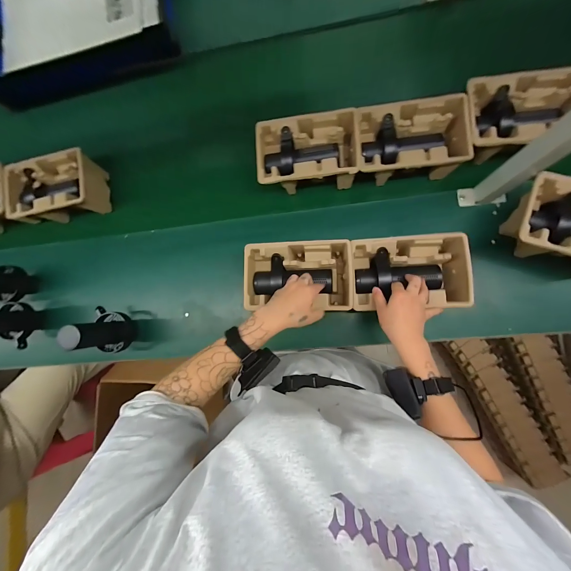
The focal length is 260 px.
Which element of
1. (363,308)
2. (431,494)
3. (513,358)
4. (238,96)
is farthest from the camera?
(513,358)

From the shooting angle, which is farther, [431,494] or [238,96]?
[238,96]

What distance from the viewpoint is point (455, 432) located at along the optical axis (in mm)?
364

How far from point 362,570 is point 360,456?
85 millimetres

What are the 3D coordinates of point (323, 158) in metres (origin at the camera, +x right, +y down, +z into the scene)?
(0.082, -0.274, 0.567)

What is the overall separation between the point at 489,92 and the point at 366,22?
0.394 meters

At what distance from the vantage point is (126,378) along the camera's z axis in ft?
3.764

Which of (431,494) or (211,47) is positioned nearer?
(431,494)

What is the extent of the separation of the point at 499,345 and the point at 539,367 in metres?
0.150

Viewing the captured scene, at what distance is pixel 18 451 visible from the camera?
83.0 cm

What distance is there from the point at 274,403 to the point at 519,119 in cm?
77.0

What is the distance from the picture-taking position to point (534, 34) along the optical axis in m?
0.704

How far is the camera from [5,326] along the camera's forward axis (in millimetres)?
671

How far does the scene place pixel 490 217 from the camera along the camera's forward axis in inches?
23.96

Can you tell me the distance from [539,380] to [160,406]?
4.277ft

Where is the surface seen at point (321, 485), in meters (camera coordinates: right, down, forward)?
(0.026, 0.145, 0.190)

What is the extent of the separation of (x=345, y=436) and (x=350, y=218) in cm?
72.7

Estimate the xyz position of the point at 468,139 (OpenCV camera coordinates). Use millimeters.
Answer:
(365, -291, 525)

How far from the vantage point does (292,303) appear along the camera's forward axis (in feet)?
1.426

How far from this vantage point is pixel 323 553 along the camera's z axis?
154 millimetres

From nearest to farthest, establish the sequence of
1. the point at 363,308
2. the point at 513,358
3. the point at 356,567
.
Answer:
the point at 356,567 → the point at 363,308 → the point at 513,358

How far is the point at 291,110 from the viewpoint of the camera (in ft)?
2.727

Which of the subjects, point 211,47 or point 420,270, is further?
point 211,47
